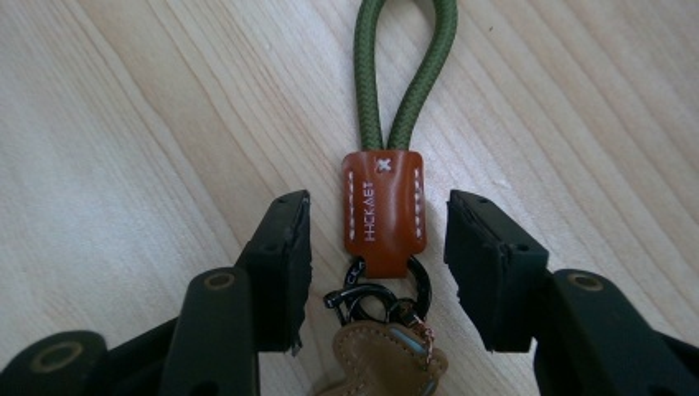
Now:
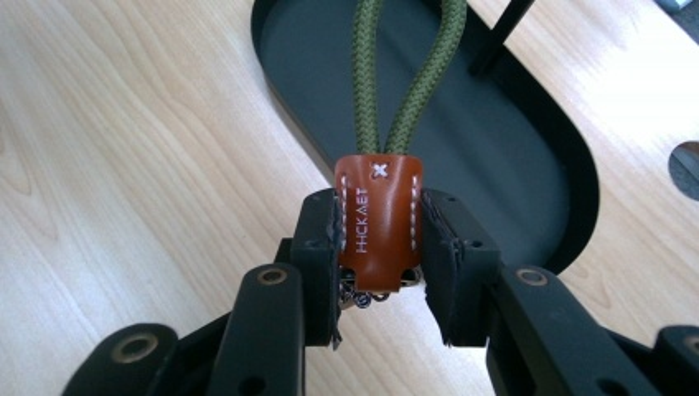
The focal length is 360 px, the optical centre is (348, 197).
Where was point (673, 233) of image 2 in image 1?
out of view
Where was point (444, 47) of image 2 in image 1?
moved
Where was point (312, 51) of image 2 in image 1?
out of view
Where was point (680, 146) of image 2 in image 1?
out of view
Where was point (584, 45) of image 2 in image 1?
out of view
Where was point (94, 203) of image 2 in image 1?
out of view
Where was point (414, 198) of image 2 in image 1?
on the gripper
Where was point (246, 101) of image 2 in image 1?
out of view
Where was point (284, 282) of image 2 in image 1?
on the gripper
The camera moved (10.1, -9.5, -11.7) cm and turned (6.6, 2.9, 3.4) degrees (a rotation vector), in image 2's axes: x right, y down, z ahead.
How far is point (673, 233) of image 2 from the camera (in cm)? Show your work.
In image 1: out of view, so can't triangulate
Depth by eye: about 26.7 cm
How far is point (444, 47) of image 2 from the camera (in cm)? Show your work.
In image 1: it moved, so can't triangulate
Depth by eye: about 8.8 cm
